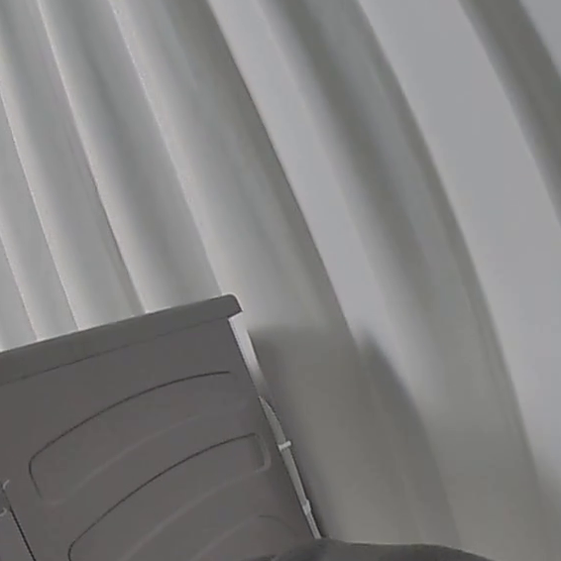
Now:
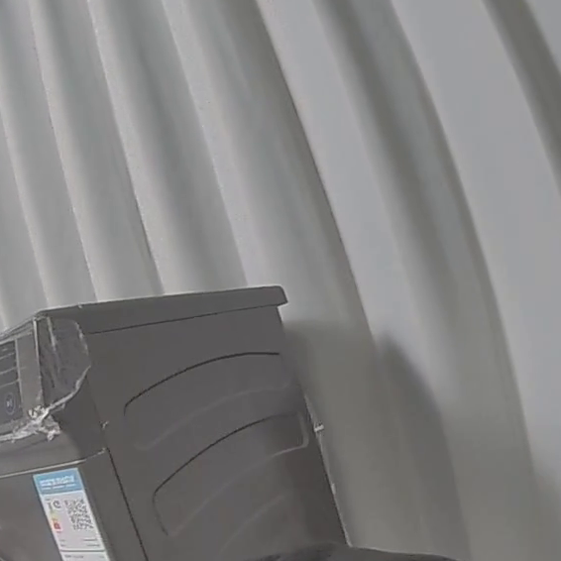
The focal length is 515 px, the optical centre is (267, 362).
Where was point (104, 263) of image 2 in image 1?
[78, 281]
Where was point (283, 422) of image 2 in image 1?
[241, 445]
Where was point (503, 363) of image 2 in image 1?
[492, 356]
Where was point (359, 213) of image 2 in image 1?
[319, 204]
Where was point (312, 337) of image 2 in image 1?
[284, 344]
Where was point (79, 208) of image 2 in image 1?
[49, 225]
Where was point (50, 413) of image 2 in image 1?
out of view
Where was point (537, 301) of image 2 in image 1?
[523, 286]
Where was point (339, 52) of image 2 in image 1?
[278, 30]
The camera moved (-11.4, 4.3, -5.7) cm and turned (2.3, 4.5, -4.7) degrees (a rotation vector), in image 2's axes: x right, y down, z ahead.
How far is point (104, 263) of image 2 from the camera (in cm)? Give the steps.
Same point in image 1: (78, 281)
Lens distortion: too large to triangulate
Depth ≈ 104.6 cm
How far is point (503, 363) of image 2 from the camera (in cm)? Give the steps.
Same point in image 1: (492, 356)
Lens distortion: too large to triangulate
Depth ≈ 78.0 cm
